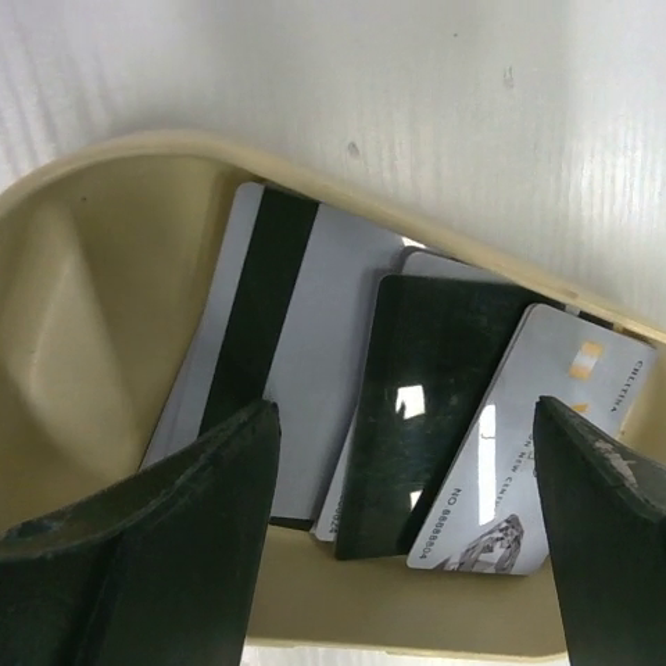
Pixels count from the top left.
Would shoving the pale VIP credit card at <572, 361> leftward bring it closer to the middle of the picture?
yes

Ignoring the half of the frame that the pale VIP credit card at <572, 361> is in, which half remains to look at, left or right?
left

